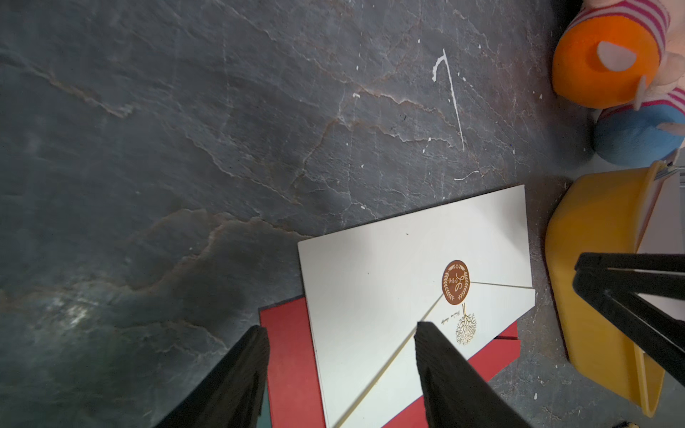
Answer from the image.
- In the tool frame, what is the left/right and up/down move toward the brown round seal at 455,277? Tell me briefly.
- Move 8.7 cm right and 4.1 cm down.
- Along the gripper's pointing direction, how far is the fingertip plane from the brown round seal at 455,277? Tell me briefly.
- 7.8 cm ahead.
